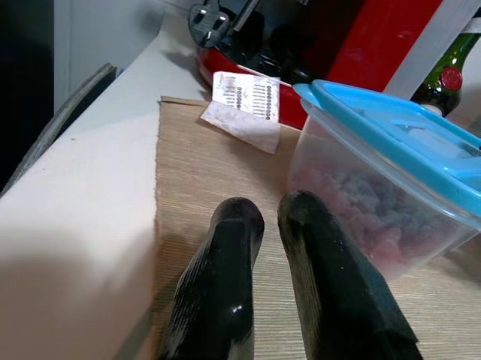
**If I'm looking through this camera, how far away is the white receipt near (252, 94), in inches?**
around 12.5 in

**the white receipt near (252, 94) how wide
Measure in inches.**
around 1.5 in

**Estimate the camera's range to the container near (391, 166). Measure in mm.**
around 149 mm

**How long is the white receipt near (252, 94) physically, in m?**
around 0.072 m

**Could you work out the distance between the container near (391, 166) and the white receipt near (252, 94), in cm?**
around 19.6 cm

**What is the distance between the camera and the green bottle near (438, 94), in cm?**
around 45.4 cm

